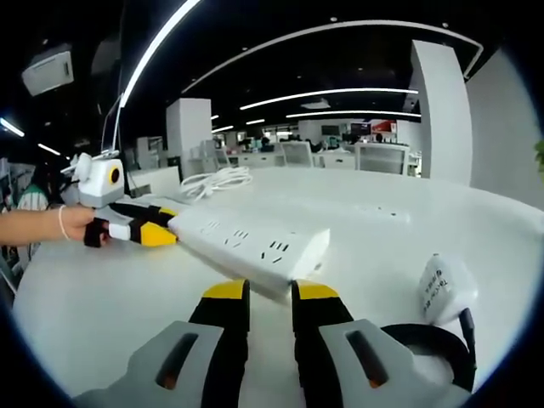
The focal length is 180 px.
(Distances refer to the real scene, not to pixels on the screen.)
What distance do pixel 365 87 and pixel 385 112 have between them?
1.075 m

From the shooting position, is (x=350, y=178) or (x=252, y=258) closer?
(x=252, y=258)

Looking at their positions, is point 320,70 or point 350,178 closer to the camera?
point 350,178

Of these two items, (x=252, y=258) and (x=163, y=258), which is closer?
(x=252, y=258)

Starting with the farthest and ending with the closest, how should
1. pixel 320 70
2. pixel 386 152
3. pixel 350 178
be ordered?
pixel 320 70 > pixel 386 152 > pixel 350 178

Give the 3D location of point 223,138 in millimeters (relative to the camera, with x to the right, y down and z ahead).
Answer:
(-1413, -1964, 5035)

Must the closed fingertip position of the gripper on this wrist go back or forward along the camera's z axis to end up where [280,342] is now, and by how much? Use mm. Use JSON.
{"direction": "back", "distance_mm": 37}

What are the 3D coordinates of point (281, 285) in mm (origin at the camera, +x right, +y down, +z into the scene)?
(8, 63, 127)

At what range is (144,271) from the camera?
0.508 feet

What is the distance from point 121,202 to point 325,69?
413.8 centimetres

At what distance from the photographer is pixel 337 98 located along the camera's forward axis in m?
4.164

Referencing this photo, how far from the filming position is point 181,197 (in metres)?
0.460

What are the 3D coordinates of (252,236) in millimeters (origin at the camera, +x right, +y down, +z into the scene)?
(-18, 32, 172)

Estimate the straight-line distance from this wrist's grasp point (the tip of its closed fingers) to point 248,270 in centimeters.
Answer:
3.4

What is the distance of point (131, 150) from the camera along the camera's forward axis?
3.980 m

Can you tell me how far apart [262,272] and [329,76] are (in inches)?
173.57

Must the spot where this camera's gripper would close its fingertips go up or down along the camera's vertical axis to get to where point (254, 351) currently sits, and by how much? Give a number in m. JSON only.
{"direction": "down", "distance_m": 0.038}

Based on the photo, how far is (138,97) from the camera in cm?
306.1

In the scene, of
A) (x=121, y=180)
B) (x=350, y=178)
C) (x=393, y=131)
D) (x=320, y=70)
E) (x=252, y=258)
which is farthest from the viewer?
(x=393, y=131)

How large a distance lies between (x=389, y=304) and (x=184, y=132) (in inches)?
197.04

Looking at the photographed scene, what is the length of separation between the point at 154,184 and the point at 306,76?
3.792m

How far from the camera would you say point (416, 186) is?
1.630 feet

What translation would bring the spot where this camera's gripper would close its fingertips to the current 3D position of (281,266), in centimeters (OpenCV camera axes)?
(-0.3, -0.6, 0.6)

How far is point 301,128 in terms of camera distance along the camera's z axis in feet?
15.819

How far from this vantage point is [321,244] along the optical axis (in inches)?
6.81

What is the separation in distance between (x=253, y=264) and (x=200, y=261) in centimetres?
7.8

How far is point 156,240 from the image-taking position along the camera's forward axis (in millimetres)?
194
